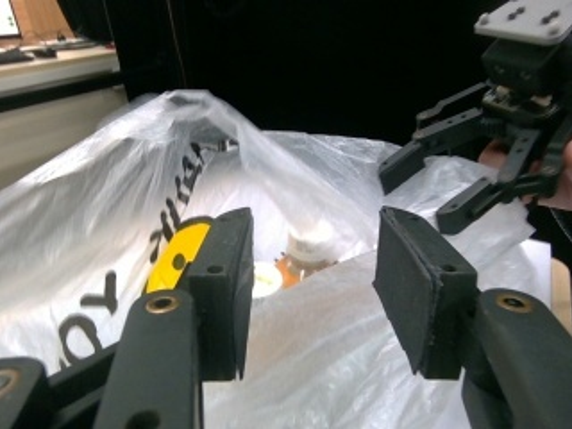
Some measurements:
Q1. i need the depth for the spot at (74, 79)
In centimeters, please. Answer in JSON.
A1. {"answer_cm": 126.4}

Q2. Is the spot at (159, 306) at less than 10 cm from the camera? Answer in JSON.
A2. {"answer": true}

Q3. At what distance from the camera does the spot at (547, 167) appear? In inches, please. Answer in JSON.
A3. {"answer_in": 9.4}

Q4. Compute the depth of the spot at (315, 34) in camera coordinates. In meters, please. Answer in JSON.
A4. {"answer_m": 1.359}

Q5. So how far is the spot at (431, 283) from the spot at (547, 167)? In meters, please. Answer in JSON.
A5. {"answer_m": 0.216}

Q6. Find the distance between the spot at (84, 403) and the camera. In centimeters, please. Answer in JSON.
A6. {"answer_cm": 6.1}

